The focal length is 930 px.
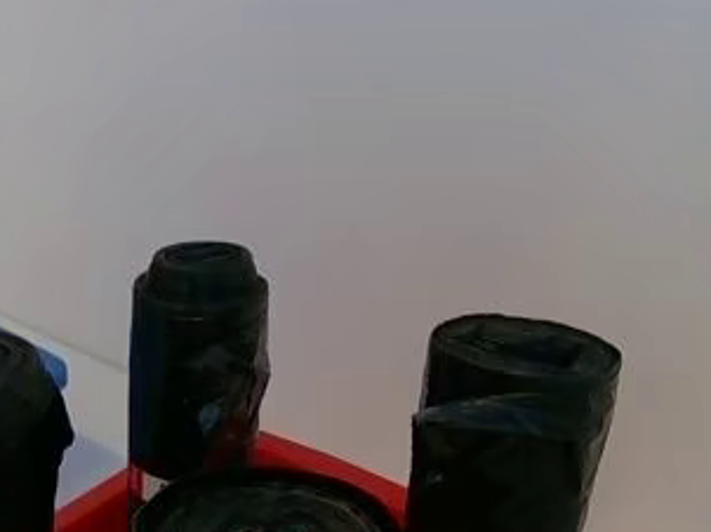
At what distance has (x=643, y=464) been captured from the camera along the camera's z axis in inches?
15.42

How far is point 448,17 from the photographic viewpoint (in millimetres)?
381

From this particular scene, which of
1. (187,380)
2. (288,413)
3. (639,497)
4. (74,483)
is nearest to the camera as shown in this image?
(187,380)

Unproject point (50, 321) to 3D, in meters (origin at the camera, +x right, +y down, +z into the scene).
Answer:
(-0.187, 0.034, 0.552)

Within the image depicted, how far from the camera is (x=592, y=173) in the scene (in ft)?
1.21

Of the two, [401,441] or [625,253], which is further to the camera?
[401,441]

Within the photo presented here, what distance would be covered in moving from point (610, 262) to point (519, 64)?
8.4 cm

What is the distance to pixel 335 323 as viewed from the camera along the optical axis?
0.45 m

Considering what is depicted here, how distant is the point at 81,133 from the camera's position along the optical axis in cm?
49.8

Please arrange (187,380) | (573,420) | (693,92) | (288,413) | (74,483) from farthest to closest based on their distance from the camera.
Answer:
(288,413)
(74,483)
(693,92)
(187,380)
(573,420)

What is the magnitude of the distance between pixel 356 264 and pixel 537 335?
0.20 meters

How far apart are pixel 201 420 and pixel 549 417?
0.10 metres

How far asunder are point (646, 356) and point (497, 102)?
0.12 metres

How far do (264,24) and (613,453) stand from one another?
239 millimetres

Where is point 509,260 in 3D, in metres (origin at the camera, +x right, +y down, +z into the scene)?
(0.062, -0.002, 0.395)

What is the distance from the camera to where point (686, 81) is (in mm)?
344

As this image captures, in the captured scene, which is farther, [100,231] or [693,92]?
[100,231]

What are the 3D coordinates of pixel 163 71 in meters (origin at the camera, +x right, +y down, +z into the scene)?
(-0.095, -0.096, 0.459)

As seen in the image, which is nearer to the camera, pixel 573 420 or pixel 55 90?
pixel 573 420

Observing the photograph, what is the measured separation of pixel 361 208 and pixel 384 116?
0.04 m

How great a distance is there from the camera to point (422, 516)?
24.0 centimetres

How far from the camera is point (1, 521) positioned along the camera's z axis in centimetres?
18.1

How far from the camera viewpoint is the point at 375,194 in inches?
16.49
